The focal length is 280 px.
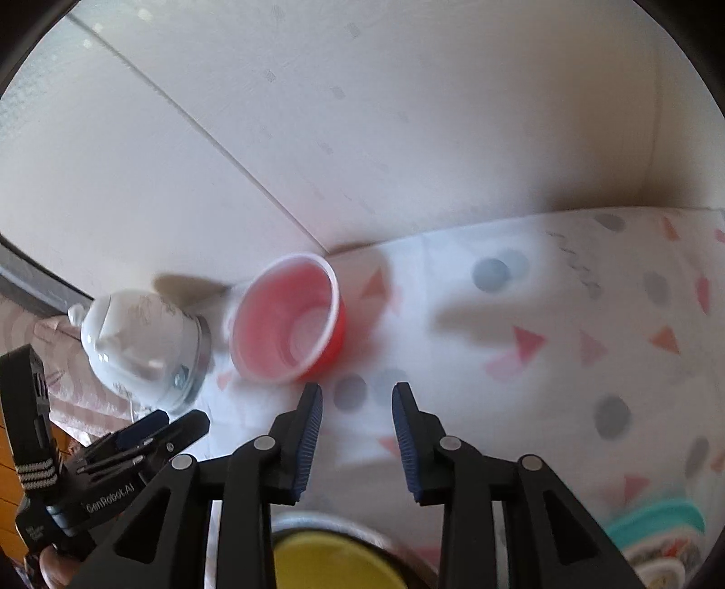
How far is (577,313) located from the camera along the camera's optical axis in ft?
0.53

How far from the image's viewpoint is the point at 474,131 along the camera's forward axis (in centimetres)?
16.7

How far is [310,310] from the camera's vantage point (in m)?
0.28

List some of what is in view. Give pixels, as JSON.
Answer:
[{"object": "yellow dish", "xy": [330, 564]}, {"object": "grey metal basin", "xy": [326, 523]}, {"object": "flowered plates", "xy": [657, 535]}]

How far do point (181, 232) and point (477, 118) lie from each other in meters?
0.31

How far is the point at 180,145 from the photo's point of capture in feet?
0.56

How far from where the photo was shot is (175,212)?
23.7 cm

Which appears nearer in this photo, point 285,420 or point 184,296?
point 285,420

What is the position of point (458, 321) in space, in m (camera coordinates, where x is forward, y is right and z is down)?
(0.207, 0.080, 0.007)

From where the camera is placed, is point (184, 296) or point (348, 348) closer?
point (348, 348)

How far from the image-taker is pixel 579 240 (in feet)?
0.59

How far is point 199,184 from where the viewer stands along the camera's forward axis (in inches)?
8.31

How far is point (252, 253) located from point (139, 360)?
18.6 centimetres

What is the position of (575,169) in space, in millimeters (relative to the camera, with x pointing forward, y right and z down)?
(171, 203, -132)

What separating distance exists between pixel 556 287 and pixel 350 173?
191 mm

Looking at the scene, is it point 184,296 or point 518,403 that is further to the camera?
point 184,296

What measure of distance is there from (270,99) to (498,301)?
0.753ft

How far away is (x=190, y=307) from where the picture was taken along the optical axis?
41.6 cm
